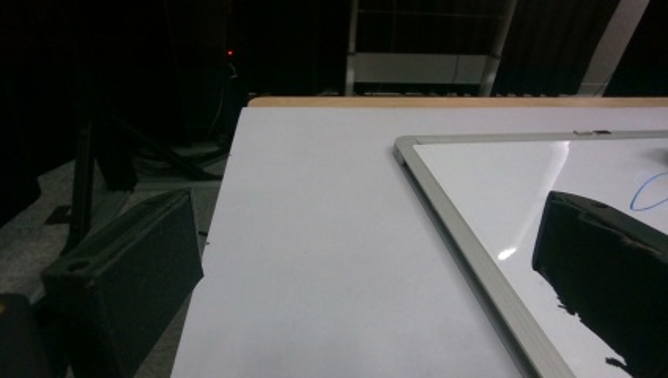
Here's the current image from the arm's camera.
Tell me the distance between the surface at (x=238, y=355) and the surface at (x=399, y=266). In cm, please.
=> around 11.1 cm
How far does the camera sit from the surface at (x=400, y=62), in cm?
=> around 172.1 cm
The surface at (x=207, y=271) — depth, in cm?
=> around 22.0 cm
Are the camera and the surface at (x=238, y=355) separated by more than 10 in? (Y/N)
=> N
